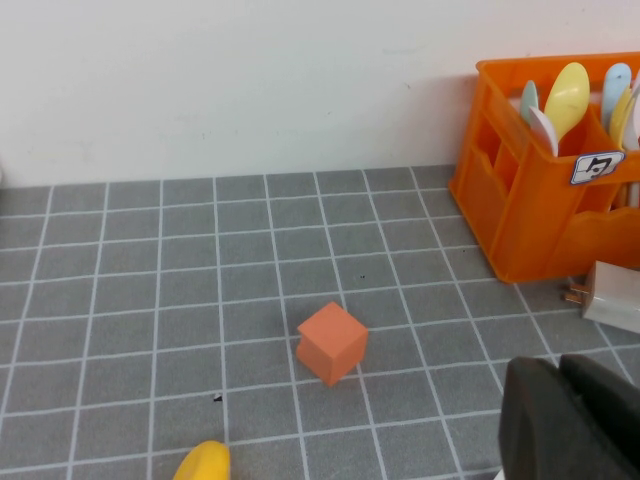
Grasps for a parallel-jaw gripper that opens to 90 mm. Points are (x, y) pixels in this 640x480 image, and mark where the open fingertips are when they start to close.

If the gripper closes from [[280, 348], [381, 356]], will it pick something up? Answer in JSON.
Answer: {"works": true}

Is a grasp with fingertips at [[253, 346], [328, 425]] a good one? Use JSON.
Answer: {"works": false, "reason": "misses"}

